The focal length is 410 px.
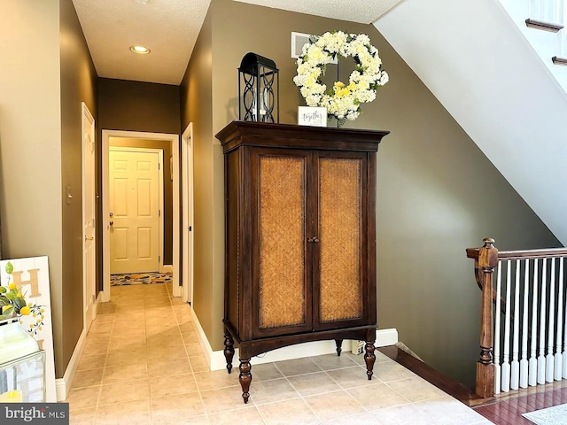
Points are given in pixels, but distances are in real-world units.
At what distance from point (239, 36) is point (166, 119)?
245cm

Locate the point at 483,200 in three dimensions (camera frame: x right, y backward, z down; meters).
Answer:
(1.96, -4.00, -0.12)

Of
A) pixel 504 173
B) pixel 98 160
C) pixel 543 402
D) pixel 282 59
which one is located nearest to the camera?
pixel 543 402

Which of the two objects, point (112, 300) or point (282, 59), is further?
point (112, 300)

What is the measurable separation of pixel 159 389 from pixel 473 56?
11.2ft

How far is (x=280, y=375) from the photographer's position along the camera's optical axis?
2984mm

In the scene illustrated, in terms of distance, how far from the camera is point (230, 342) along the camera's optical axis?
119 inches

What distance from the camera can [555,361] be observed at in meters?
3.05

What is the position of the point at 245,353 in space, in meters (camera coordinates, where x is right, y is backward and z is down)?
(-0.24, -2.58, 0.89)

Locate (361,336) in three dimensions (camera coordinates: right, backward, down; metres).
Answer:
(0.55, -2.88, 0.87)

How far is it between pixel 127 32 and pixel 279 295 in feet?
9.05

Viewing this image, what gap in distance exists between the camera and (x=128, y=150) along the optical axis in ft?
22.7

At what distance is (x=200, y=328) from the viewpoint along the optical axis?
12.2ft

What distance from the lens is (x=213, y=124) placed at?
311 cm

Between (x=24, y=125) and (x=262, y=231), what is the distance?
5.32 feet

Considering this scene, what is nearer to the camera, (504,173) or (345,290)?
(345,290)

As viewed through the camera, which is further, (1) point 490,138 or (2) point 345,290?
(1) point 490,138

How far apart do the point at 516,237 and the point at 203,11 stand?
3694 millimetres

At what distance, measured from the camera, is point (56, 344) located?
2.64 metres

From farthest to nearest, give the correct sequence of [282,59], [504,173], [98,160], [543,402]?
[98,160] > [504,173] > [282,59] > [543,402]

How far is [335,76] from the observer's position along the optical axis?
3.45 m

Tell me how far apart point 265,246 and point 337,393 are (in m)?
1.10

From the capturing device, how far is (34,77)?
100 inches
